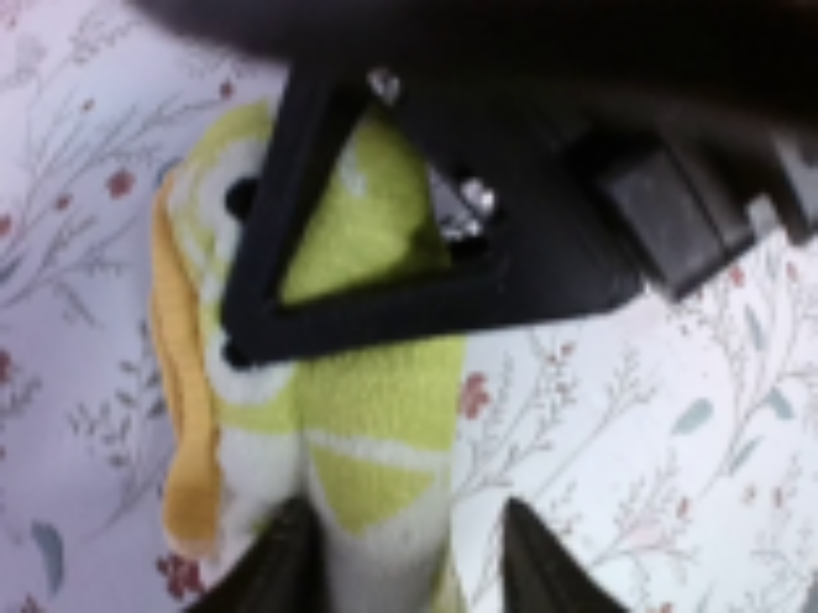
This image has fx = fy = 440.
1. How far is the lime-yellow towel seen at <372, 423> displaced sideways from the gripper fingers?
Left 0.006 m.
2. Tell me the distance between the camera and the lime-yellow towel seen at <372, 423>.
Approximately 0.077 m.
